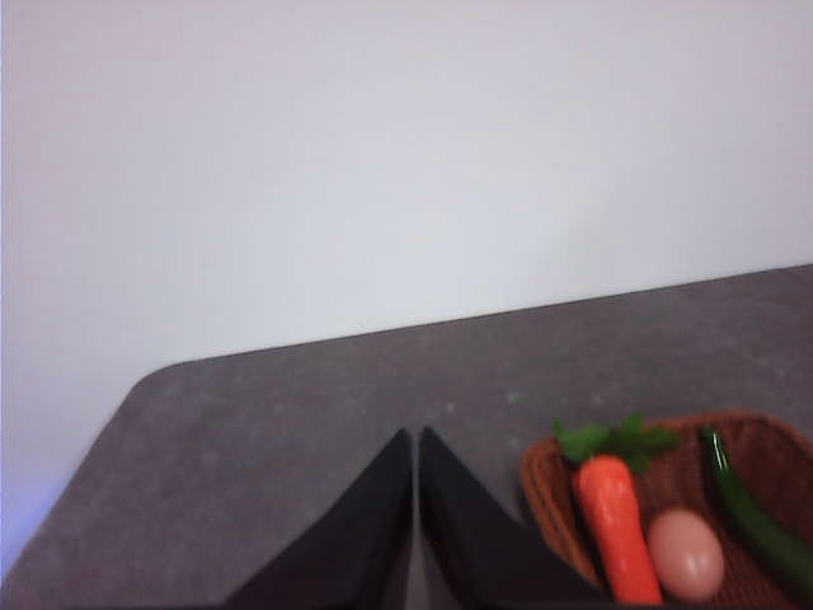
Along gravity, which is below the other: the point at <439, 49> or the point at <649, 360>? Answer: the point at <649, 360>
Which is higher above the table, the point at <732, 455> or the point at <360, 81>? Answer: the point at <360, 81>
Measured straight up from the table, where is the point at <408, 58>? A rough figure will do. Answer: about 33 cm
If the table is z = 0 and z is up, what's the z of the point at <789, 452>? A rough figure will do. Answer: about 5 cm
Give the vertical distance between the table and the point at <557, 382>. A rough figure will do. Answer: about 0 cm
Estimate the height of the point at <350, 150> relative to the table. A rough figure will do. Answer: about 24 cm
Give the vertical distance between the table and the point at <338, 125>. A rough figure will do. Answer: about 27 cm
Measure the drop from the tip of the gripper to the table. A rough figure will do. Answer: about 26 cm
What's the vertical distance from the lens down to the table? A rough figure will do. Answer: about 34 cm
